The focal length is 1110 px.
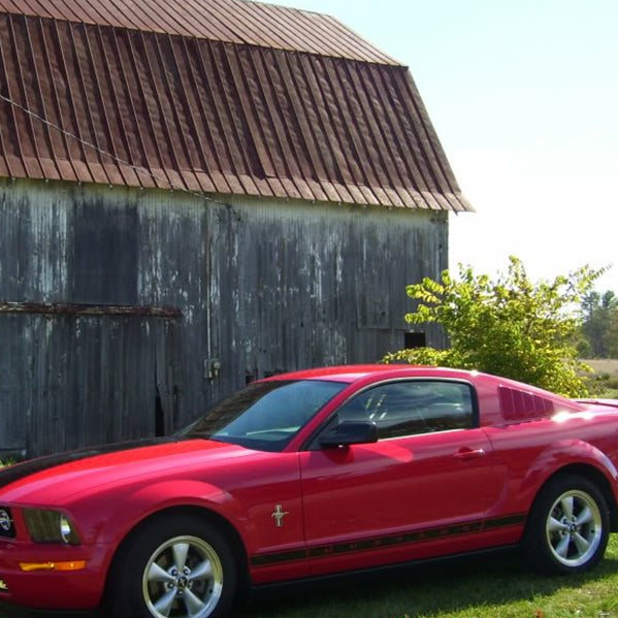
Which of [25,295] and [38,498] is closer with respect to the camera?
[38,498]

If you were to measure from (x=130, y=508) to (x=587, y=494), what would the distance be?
3.26m

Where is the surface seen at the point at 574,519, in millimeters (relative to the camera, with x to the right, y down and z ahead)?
(1792, 1423, 7521)

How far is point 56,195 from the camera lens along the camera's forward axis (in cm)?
1736

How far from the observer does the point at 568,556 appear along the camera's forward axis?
7.47 meters

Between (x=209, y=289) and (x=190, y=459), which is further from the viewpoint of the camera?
(x=209, y=289)

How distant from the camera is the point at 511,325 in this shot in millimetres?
13863

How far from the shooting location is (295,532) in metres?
6.42

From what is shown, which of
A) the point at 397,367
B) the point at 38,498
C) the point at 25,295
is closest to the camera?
the point at 38,498

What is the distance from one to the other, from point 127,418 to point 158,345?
1.29 m

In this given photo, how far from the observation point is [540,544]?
23.9 ft

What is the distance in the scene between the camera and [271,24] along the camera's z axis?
2248 centimetres

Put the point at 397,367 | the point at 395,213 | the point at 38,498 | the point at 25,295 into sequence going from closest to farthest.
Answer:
the point at 38,498 → the point at 397,367 → the point at 25,295 → the point at 395,213

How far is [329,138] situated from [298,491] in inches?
565

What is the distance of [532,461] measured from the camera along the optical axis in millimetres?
7356

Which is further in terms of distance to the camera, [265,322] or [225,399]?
[265,322]

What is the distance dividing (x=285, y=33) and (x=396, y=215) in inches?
184

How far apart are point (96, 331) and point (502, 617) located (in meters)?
12.2

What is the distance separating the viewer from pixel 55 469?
6.51 m

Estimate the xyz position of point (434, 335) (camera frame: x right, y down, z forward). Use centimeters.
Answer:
(235, 50, 2066)

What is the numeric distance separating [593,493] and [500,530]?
80cm

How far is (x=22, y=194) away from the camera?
17.1m

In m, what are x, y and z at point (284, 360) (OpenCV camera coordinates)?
(-0.43, 0.90, 19.22)
